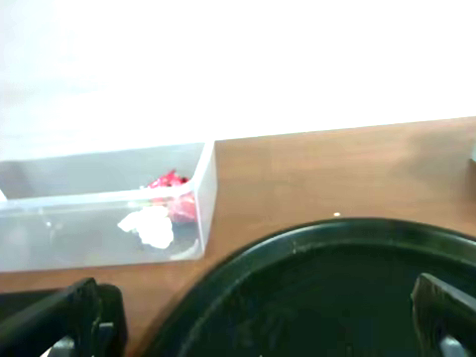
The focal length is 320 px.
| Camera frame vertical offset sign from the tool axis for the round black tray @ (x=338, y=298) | Down |
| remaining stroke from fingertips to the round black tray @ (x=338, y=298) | 140 millimeters |
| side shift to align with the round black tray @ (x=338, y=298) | Right 72 millimeters |
